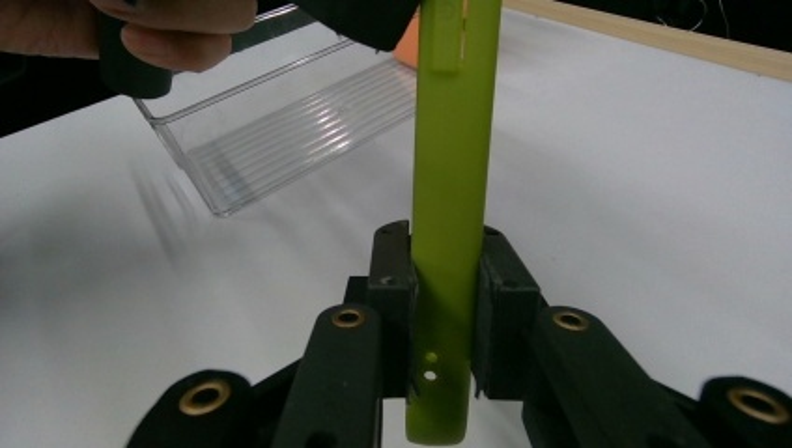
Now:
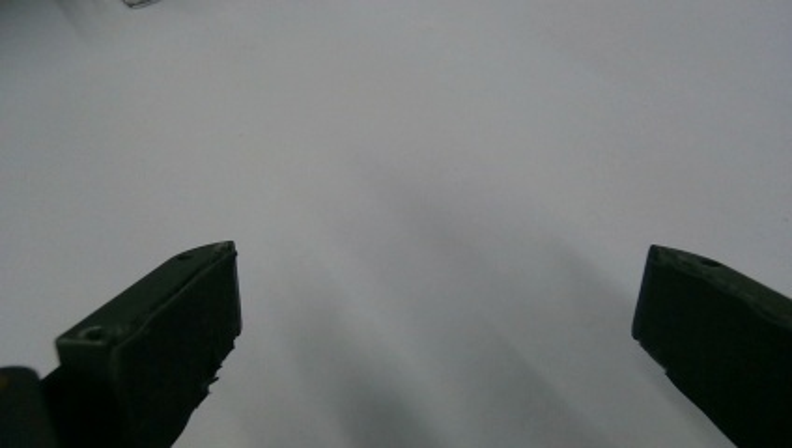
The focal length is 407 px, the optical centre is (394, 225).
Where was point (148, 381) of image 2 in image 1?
on the gripper
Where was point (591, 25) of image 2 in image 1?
[756, 263]
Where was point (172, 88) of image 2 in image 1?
[268, 342]
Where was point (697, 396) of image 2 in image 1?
on the gripper
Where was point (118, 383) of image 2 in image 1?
on the gripper
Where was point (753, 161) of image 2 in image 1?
out of view
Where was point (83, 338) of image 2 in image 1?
on the gripper
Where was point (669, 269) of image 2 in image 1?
on the gripper
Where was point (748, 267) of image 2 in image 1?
out of view
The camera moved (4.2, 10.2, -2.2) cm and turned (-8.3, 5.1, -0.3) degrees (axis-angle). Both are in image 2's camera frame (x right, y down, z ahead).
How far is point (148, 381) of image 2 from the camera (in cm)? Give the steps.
In image 1: it moves with the camera, so can't triangulate
Depth by eye ≈ 6.1 cm
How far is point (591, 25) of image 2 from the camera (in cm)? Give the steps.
In image 1: (756, 263)
Lens distortion: small
With the camera's turn undone = (756, 263) rotated by (8.3, -5.1, 0.3) degrees = (695, 205)
Shift in y = 205 − 25 = 180 px
Pixels from centre = 205 − 225 = -20 px
Depth = (focal length × move down − pixels from centre × move ahead) / shift = (407 × 10.2 − (-20) × (-2.2)) / 180 = (4151.4 − 44) / 180 = 4107.4 / 180 = 22.8 cm
